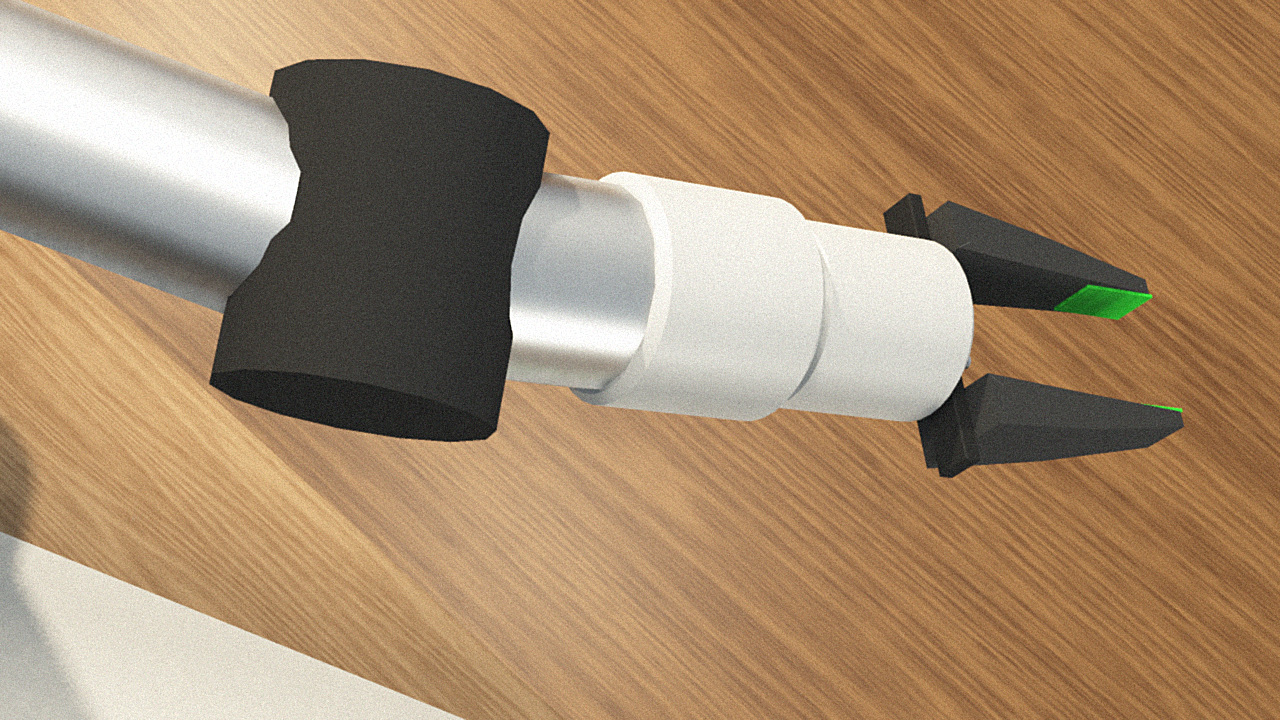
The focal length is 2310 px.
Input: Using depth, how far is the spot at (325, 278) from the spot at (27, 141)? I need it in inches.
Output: 3 inches
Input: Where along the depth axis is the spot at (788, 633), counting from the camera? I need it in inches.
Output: 69 inches
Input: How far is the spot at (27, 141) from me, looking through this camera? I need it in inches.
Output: 23 inches
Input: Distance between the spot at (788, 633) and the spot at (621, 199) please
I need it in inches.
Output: 45 inches
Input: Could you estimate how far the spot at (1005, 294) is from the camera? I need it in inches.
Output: 30 inches
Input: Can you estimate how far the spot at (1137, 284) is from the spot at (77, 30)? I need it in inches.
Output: 14 inches
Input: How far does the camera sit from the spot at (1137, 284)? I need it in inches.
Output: 31 inches
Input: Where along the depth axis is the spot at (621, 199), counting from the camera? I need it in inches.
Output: 26 inches
